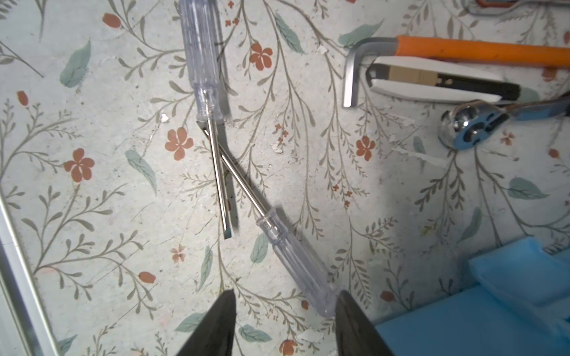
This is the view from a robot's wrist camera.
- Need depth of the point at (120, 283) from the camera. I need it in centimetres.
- 15.4 cm
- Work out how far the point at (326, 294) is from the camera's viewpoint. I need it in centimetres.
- 16.1 cm
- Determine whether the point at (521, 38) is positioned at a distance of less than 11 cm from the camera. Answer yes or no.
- no
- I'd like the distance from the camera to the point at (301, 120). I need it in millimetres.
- 149 mm
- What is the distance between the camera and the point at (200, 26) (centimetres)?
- 13.8 cm
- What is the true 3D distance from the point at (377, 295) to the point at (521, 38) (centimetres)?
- 19.3 cm
